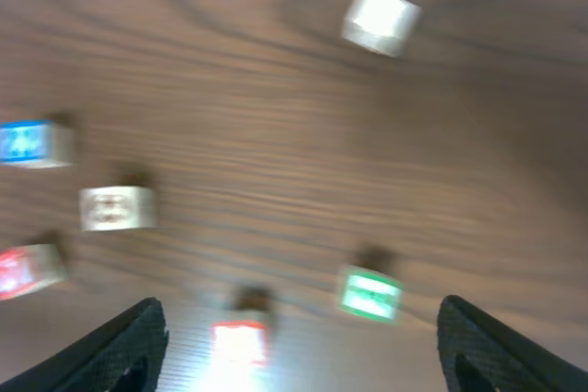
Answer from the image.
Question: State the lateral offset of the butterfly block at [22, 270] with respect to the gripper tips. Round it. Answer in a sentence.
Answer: Seen from the wrist camera, the butterfly block at [22, 270] is offset from the fingertips by 20 cm to the left.

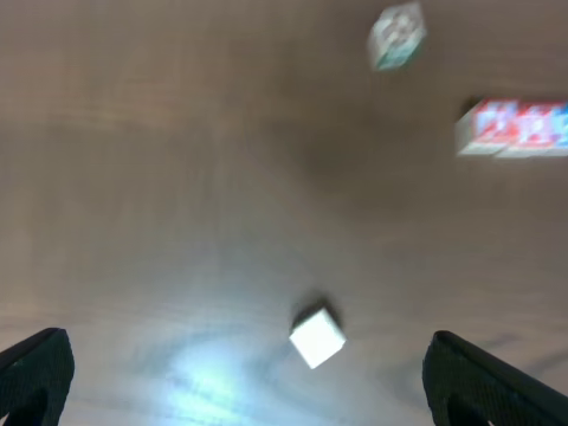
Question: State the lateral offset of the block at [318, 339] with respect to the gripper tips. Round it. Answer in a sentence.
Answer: Seen from the wrist camera, the block at [318, 339] is offset from the fingertips by 6 cm to the right.

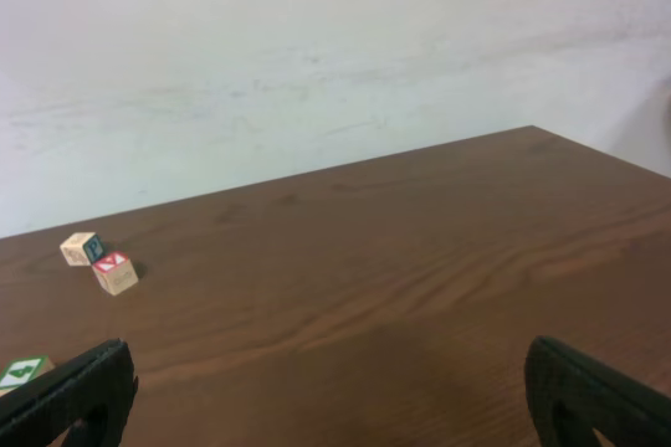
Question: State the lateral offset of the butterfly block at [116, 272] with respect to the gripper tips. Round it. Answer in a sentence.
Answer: Seen from the wrist camera, the butterfly block at [116, 272] is offset from the fingertips by 22 cm to the left.

